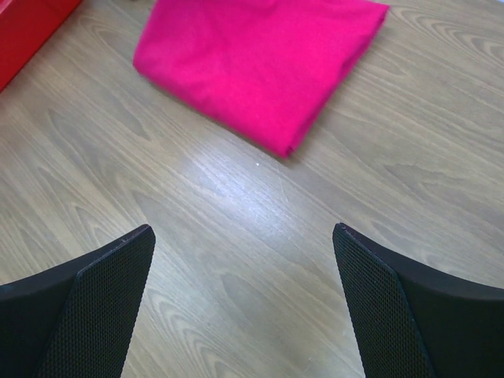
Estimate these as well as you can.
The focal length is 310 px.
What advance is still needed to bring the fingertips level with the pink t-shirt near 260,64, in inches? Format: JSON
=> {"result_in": 11.3}
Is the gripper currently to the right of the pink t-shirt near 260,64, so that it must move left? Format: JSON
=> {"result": false}
